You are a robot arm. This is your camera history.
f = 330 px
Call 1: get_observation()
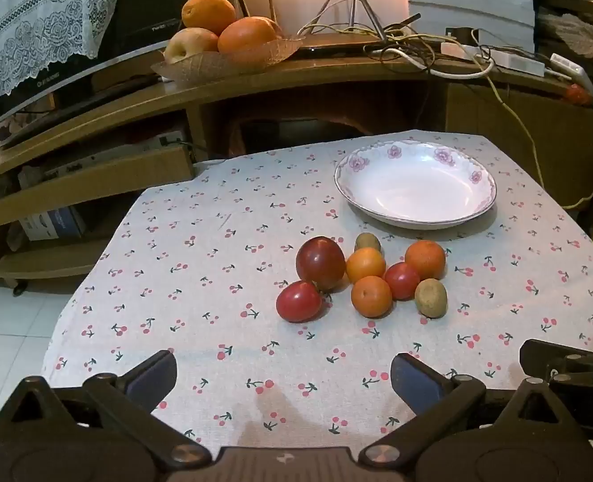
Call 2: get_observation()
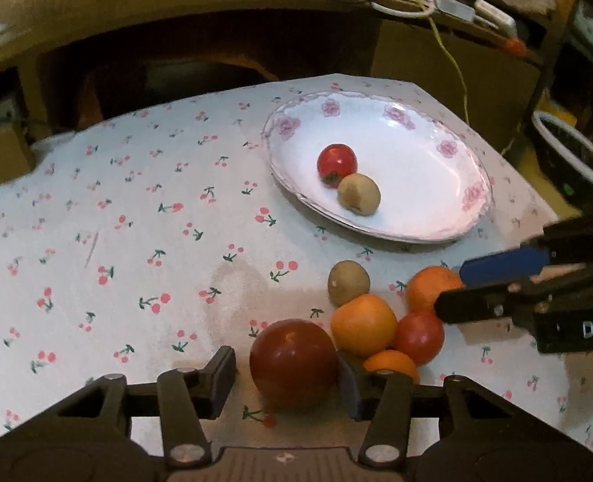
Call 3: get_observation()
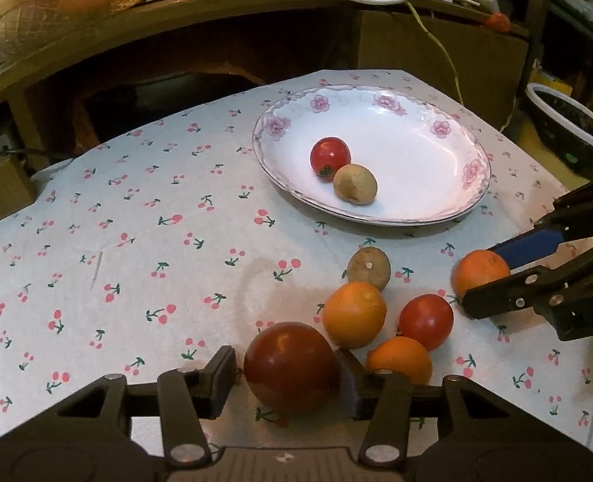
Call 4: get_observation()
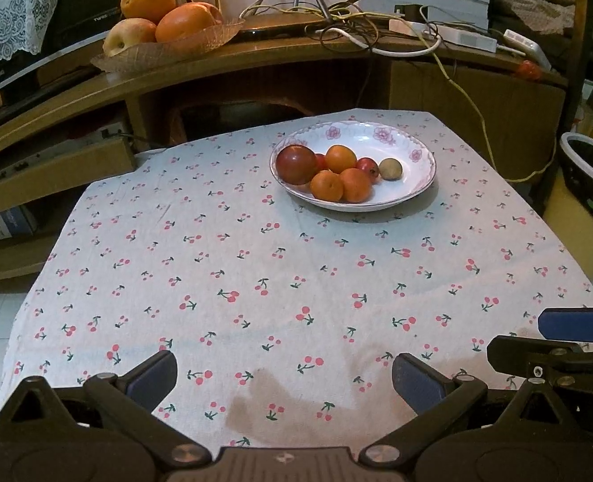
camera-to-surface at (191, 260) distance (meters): 0.308
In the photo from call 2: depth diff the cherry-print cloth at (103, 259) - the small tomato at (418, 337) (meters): 0.032
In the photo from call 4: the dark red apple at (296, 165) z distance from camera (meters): 0.325
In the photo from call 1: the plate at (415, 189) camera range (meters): 0.375
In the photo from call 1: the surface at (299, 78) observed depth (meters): 0.442
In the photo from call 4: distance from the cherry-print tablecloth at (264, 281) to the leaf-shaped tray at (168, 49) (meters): 0.339
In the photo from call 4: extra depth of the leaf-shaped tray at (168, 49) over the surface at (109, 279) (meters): 0.075
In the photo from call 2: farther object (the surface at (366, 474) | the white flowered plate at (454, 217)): white flowered plate at (454, 217)
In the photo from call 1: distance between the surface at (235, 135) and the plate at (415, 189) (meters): 0.315
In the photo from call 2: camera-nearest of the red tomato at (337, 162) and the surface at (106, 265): surface at (106, 265)
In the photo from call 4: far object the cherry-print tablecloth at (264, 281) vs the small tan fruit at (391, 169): small tan fruit
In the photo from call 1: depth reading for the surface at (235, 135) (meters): 0.539
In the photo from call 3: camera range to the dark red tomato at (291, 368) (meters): 0.126
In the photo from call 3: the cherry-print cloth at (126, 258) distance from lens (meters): 0.206
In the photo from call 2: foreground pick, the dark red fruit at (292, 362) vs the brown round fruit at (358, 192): dark red fruit
